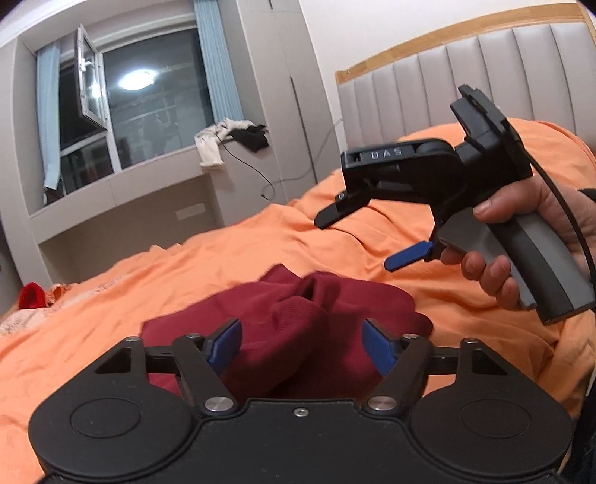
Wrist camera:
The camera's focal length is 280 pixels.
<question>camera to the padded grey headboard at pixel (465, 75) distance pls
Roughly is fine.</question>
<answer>around 74 cm</answer>
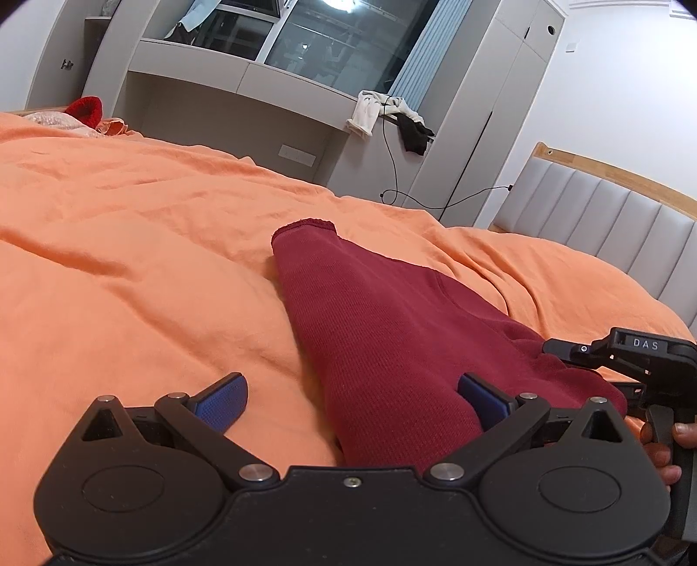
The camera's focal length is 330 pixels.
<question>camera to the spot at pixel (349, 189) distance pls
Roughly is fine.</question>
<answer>around 169 cm</answer>
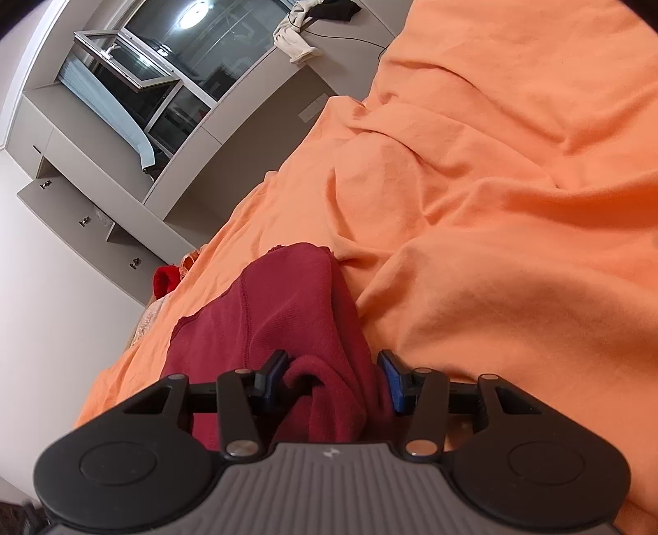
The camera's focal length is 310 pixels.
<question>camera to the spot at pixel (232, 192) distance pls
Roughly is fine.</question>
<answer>around 216 cm</answer>
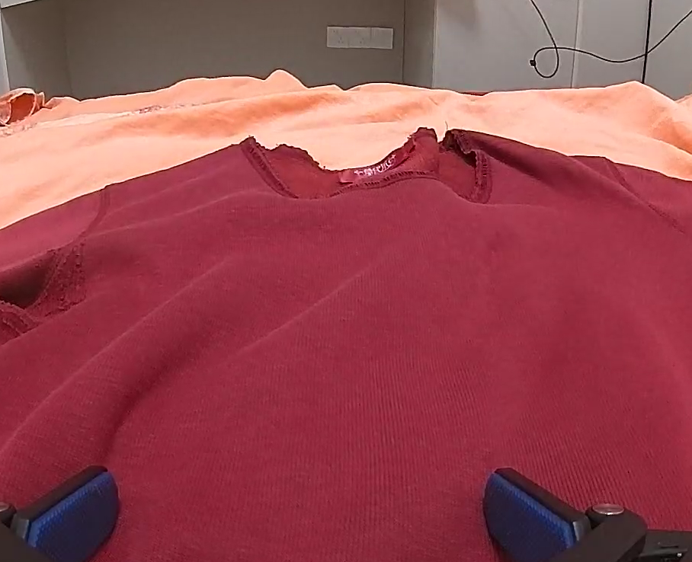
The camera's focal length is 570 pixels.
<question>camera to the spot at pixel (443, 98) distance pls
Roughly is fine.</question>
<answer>around 57 cm</answer>
